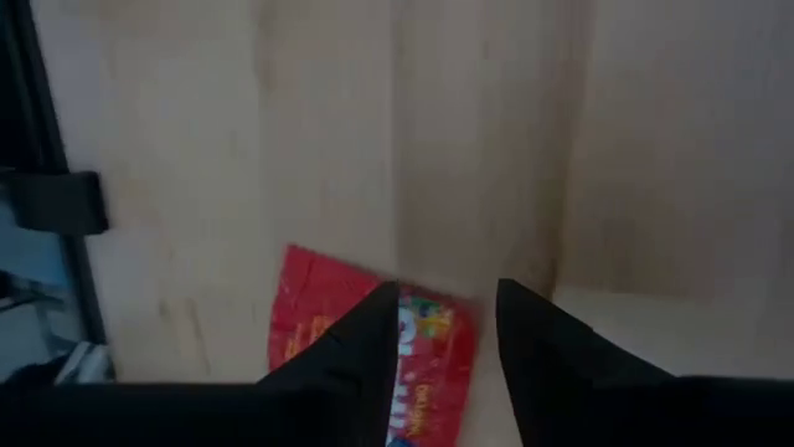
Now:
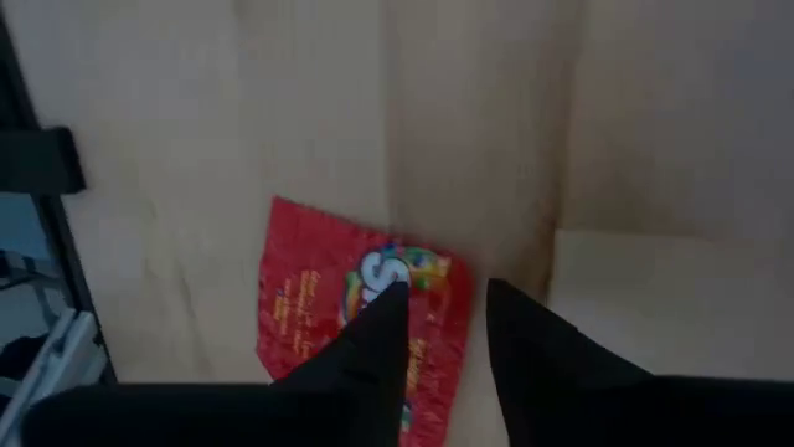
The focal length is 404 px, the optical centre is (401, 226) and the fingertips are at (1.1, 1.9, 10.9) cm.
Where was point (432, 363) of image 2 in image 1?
[436, 407]
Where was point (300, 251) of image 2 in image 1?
[312, 296]
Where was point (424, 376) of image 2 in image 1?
[428, 420]
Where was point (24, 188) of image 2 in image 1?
[48, 227]
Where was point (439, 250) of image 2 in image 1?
[443, 299]
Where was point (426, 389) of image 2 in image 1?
[429, 433]
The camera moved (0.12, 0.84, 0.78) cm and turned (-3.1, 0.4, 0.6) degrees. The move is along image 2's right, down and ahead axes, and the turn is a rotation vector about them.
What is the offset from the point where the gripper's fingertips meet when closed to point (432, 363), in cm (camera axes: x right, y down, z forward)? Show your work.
Same point in image 1: (436, 407)
Lens distortion: small
Without the rotation = (436, 407) rotated by (3.1, -0.4, -0.6) degrees = (434, 381)
Parallax in y = 381 - 363 = 18 px
Pixels from centre = 381 - 226 = 155 px
Depth = (focal length * move down - pixels from centre * move ahead) / parallax = (404 * 0.84 - 155 * 0.78) / 18 = (339.36 - 120.9) / 18 = 218.46 / 18 = 12.1 cm
Right of the camera = (x - centre x) * depth / focal length = (432 - 401) * 12.1 / 404 = 0.9 cm
Down from the camera = (y - centre y) * depth / focal length = (363 - 226) * 12.1 / 404 = 4.1 cm
From the fingertips = (right, down, depth) - fingertips = (0.9, 4.1, 12.1) - (1.1, 1.9, 10.9) = (-0.2, 2.2, 1.2) cm
Would the fingertips close on that exact spot? no
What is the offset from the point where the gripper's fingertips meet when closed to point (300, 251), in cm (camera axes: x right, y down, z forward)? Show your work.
Same point in image 1: (312, 296)
Lens distortion: small
Without the rotation = (312, 296) rotated by (3.1, -0.4, -0.6) degrees = (310, 275)
Parallax in y = 275 - 251 = 24 px
Pixels from centre = 275 - 226 = 49 px
Depth = (focal length * move down - pixels from centre * move ahead) / parallax = (404 * 0.84 - 49 * 0.78) / 24 = (339.36 - 38.22) / 24 = 301.14 / 24 = 12.5 cm
Right of the camera = (x - centre x) * depth / focal length = (300 - 401) * 12.5 / 404 = -3.1 cm
Down from the camera = (y - centre y) * depth / focal length = (251 - 226) * 12.5 / 404 = 0.8 cm
From the fingertips = (right, down, depth) - fingertips = (-3.1, 0.8, 12.5) - (1.1, 1.9, 10.9) = (-4.2, -1.1, 1.6) cm
Would the fingertips close on that exact spot? no
